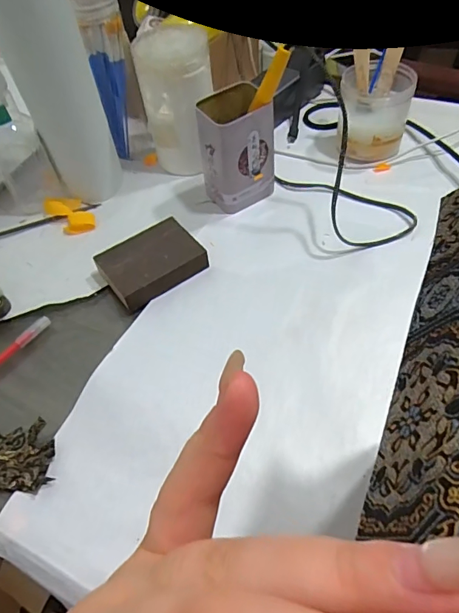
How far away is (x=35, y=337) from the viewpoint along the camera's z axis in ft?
1.482

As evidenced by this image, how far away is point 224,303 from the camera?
456 millimetres

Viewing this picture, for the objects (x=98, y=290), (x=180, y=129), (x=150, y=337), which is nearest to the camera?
(x=150, y=337)

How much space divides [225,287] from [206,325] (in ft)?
0.167

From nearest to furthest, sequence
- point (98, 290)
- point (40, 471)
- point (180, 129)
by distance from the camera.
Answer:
point (40, 471)
point (98, 290)
point (180, 129)

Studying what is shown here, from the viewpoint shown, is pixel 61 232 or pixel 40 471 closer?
pixel 40 471

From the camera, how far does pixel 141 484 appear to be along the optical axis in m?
0.356

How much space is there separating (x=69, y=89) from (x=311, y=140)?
0.304m

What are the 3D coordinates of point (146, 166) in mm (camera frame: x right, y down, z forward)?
(-109, -184, 598)

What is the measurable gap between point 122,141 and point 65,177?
0.101m

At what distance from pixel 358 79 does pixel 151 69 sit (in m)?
0.245

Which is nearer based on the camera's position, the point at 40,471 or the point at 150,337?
the point at 40,471

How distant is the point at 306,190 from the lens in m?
0.542

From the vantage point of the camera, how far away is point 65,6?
440 millimetres

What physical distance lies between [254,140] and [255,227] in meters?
0.095

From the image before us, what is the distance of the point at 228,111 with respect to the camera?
50.2 cm

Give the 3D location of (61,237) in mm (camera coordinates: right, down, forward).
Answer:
(-197, -80, 530)

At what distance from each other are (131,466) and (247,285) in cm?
20.7

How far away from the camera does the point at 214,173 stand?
0.502 metres

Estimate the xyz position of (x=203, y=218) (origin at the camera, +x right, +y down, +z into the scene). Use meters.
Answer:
(-0.030, -0.103, 0.533)

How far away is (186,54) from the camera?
1.606 ft

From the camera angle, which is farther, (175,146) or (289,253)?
(175,146)

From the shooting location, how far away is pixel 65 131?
1.668 ft
